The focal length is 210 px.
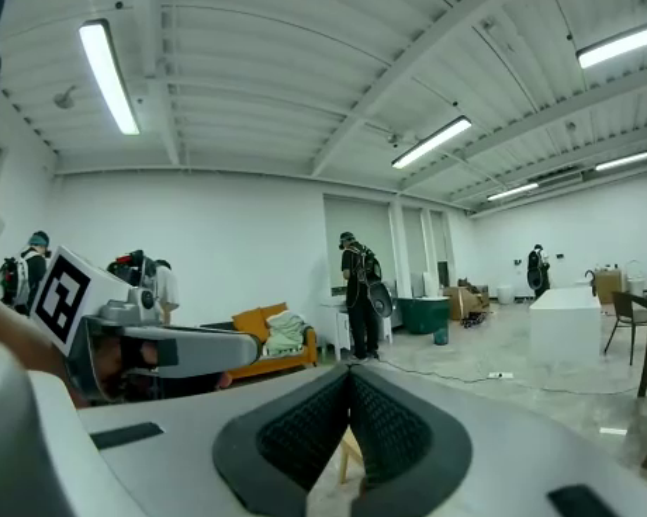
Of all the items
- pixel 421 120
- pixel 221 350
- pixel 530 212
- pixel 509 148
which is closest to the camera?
pixel 221 350

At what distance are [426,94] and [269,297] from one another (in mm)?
3050

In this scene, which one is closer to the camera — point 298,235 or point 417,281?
point 298,235

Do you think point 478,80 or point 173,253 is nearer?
point 478,80

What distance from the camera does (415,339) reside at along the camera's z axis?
117.34 inches

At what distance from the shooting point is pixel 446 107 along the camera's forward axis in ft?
6.004

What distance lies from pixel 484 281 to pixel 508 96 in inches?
185.65

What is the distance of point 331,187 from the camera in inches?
135.93

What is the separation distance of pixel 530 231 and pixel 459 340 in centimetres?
358.4

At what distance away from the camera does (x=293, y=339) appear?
2261 millimetres

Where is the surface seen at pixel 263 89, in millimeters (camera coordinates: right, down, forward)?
(-583, -1527, 1631)

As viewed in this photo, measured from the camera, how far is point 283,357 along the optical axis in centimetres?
210.9

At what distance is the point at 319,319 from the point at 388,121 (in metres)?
2.789

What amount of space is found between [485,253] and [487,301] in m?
1.385

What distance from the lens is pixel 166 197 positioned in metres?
2.501

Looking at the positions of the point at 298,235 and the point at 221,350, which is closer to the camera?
the point at 221,350

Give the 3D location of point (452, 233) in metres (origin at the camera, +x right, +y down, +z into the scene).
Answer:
(3.119, -0.608, 4.602)

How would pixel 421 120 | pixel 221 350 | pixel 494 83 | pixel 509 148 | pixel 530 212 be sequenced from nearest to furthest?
pixel 221 350 < pixel 494 83 < pixel 421 120 < pixel 509 148 < pixel 530 212

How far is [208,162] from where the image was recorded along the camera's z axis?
2.546 meters

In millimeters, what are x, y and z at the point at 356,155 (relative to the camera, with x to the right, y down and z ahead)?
(455, -1511, 2896)

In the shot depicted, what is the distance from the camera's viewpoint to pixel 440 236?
4.620 metres

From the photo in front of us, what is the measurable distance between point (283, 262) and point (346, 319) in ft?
3.879

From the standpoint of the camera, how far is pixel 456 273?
450.2cm
